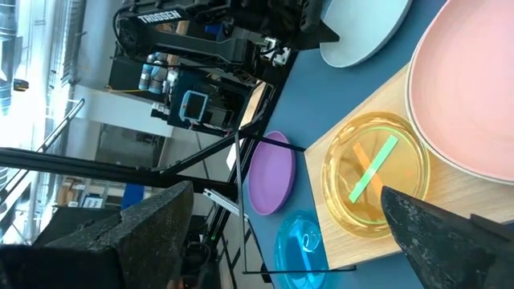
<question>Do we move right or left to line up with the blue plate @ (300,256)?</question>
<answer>right</answer>
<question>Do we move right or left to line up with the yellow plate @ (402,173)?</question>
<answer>right</answer>
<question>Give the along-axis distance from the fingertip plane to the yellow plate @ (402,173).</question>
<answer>170 millimeters</answer>
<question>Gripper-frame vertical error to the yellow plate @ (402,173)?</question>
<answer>78 millimeters down</answer>
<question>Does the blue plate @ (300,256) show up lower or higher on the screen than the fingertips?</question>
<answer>lower</answer>
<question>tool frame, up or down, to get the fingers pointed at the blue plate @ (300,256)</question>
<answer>down</answer>
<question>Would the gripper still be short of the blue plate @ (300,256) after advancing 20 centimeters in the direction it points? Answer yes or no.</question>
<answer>yes</answer>
